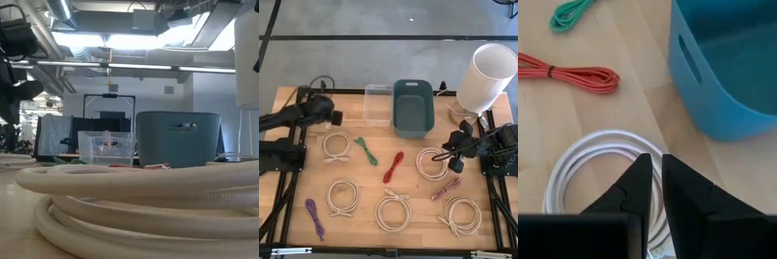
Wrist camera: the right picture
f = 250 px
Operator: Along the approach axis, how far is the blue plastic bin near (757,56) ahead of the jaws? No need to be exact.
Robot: 0.27 meters
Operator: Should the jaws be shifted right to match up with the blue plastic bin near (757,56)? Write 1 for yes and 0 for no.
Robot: 1
